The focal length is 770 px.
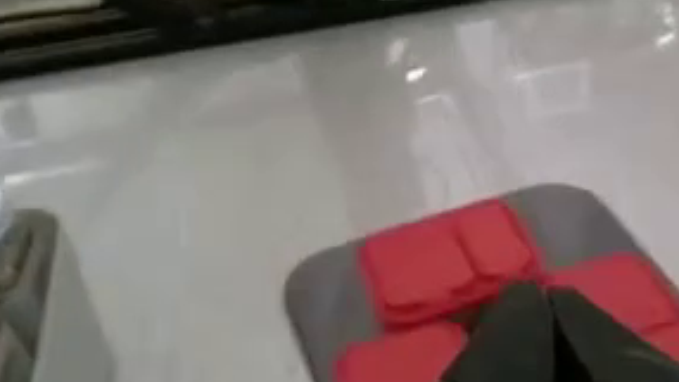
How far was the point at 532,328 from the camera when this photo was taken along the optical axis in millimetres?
86

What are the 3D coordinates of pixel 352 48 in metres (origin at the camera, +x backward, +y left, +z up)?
(-0.644, -0.014, 0.118)

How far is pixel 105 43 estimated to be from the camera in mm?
689

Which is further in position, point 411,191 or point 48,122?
point 48,122

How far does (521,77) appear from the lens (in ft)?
1.86

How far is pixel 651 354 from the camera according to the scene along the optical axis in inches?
3.04

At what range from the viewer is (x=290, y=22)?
26.83 inches

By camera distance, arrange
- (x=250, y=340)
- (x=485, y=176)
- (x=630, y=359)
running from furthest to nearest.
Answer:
(x=485, y=176), (x=250, y=340), (x=630, y=359)

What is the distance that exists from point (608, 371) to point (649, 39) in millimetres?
572

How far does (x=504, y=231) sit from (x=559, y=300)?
0.20 meters

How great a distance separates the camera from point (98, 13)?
0.75 m

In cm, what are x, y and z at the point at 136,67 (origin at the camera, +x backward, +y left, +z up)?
(-68.0, 16.5, 10.4)

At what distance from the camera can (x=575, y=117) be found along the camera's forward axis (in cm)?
51.4

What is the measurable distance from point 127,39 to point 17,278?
38.3 cm

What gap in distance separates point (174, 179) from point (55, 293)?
0.650 feet

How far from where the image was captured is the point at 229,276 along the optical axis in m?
0.45

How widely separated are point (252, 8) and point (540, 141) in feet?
1.01

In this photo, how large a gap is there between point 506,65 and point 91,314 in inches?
13.75

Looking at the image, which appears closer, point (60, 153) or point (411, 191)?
point (411, 191)

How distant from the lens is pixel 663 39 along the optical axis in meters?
0.58

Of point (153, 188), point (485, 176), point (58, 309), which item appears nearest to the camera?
point (58, 309)

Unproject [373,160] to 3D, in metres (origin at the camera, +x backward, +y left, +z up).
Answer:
(-0.515, -0.025, 0.021)
